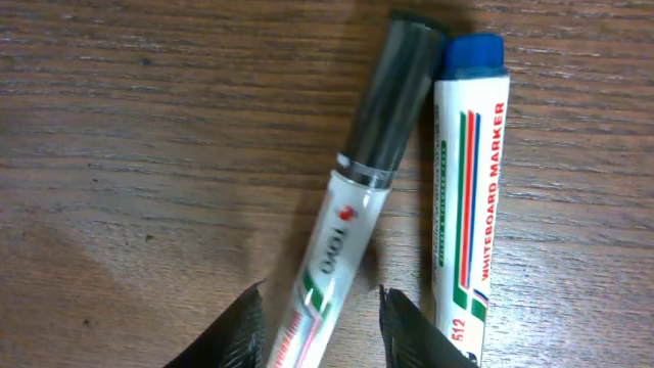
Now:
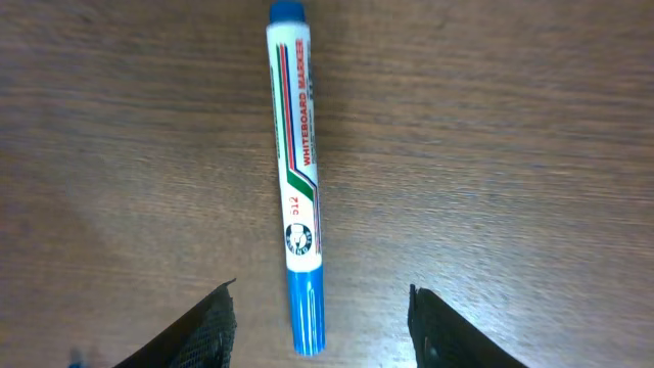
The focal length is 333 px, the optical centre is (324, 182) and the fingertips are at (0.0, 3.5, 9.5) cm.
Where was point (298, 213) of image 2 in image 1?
[464, 338]
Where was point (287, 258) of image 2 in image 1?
out of view
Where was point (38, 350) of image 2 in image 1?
out of view
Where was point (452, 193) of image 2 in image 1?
out of view
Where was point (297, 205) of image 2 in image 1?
[463, 330]
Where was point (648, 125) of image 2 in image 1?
out of view
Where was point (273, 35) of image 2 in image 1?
[458, 97]
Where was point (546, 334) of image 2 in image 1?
out of view
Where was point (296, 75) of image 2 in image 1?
[489, 157]
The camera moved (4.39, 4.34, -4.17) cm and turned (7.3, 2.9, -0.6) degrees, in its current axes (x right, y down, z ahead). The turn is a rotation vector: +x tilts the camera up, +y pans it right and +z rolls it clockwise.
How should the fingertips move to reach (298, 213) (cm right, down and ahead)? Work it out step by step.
Match in image 1: (464, 338)
Lens distortion: small
Without the rotation = (464, 338) rotated by (-7.3, -2.9, 0.6) degrees = (452, 391)
Parallax in y = 391 − 213 = 178 px
Pixels from centre = 391 − 182 = 209 px
Depth = (focal length × move down − pixels from centre × move ahead) / parallax = (333 × 4.34 − 209 × (-4.17)) / 178 = (1445.22 − (-871.53)) / 178 = 2316.75 / 178 = 13.0 cm
Right of the camera = (x − centre x) × depth / focal length = (298 − 324) × 13.0 / 333 = -1.0 cm
Down from the camera = (y − centre y) × depth / focal length = (213 − 182) × 13.0 / 333 = 1.2 cm
Offset = (right, down, depth) − fingertips = (-1.0, 1.2, 13.0) − (0.0, 3.5, 9.5) = (-1.0, -2.3, 3.5) cm
Between the fingers? no
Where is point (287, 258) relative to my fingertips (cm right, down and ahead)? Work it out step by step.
Match in image 1: out of view, so can't triangulate
Depth ≈ 13.5 cm
Right of the camera = (x − centre x) × depth / focal length = (287 − 324) × 13.5 / 333 = -1.5 cm
Down from the camera = (y − centre y) × depth / focal length = (258 − 182) × 13.5 / 333 = 3.1 cm
Offset = (right, down, depth) − fingertips = (-1.5, 3.1, 13.5) − (0.0, 3.5, 9.5) = (-1.5, -0.4, 4.0) cm
Between the fingers? no
